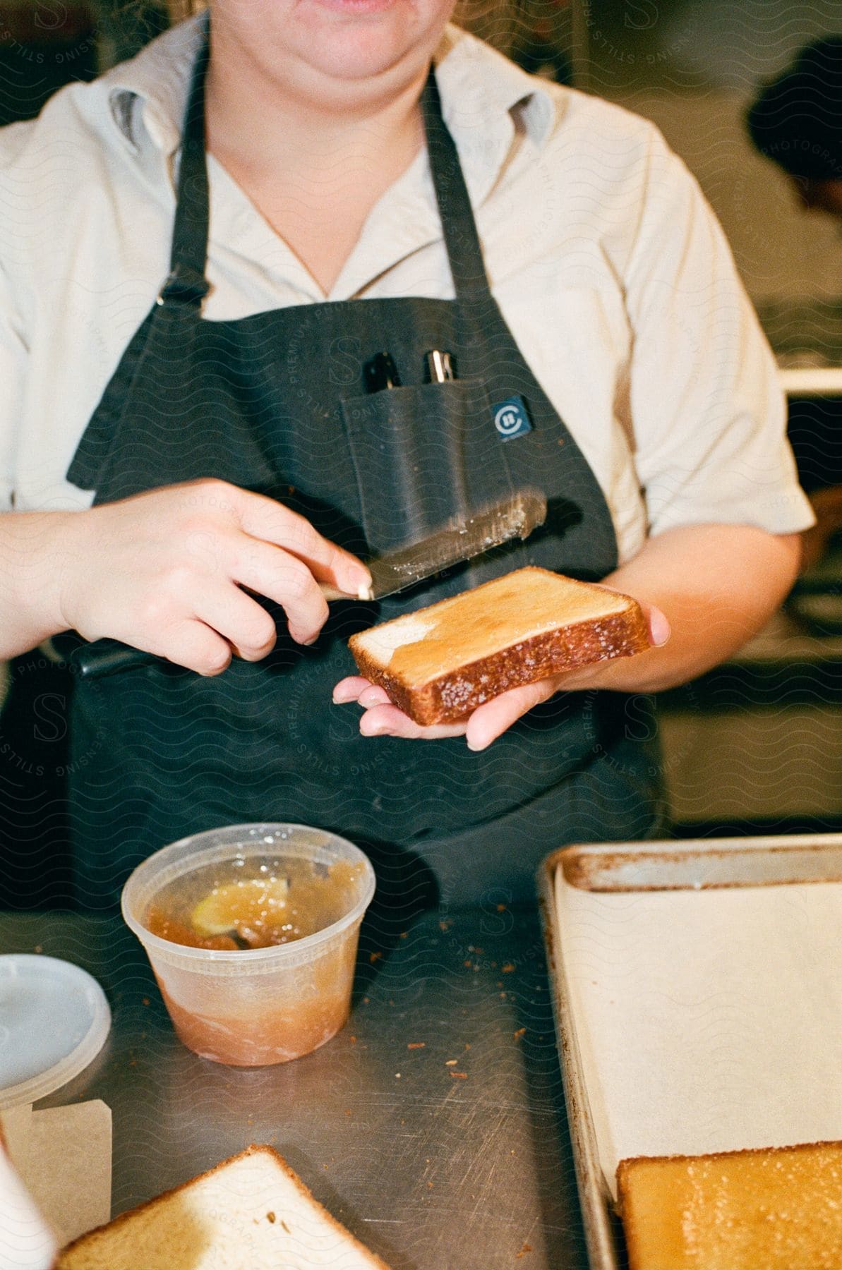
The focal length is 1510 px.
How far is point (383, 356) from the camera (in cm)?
72.7
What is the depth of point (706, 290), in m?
0.789
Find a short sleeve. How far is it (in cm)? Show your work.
Position in the image: (701, 374)
Opposite edges: (656, 133), (735, 522)
Size in pixels = √((735 - 656)² + (522 - 133)²) = 397 px
Actual size ≈ 20.9 cm
Distance from the camera = focal length × actual size / size in pixels = 1510 × 20.9 / 397 = 79.5 cm
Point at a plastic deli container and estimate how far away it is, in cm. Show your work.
Position in the image: (257, 977)
Opposite edges: (246, 825), (262, 1066)
Size in pixels = √((262 - 246)² + (1066 - 825)²) = 242 px
Actual size ≈ 10.1 cm
Distance from the camera = focal length × actual size / size in pixels = 1510 × 10.1 / 242 = 63.0 cm
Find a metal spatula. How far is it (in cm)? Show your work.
Position in the image: (380, 569)
Opposite edges: (79, 672), (544, 512)
Size in pixels = √((544 - 79)² + (672 - 512)²) = 492 px
Actual size ≈ 22.5 cm
Distance from the camera = focal length × actual size / size in pixels = 1510 × 22.5 / 492 = 69.1 cm
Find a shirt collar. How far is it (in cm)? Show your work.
Position in the image: (459, 82)
Opposite edges: (104, 82), (554, 106)
Size in pixels = √((554 - 104)² + (106 - 82)²) = 451 px
Actual size ≈ 22.9 cm
Distance from the camera = focal length × actual size / size in pixels = 1510 × 22.9 / 451 = 76.7 cm
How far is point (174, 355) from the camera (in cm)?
71.8
